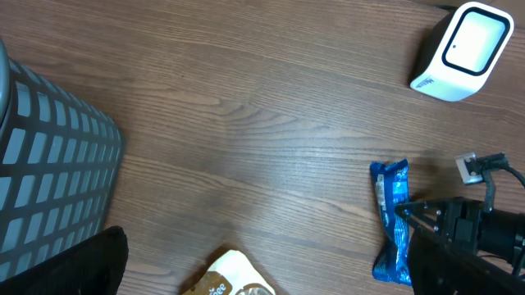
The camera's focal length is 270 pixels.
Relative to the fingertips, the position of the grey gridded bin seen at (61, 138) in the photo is higher.
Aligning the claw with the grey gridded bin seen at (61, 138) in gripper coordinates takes 7.3 inches to the left and 1.0 inches down.
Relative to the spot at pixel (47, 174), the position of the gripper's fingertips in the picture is lower.
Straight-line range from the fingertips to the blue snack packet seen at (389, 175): 14.9 inches.
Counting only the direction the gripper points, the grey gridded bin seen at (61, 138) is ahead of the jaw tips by 5.9 inches.
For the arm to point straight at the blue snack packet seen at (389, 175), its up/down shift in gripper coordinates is 5.9 inches down.
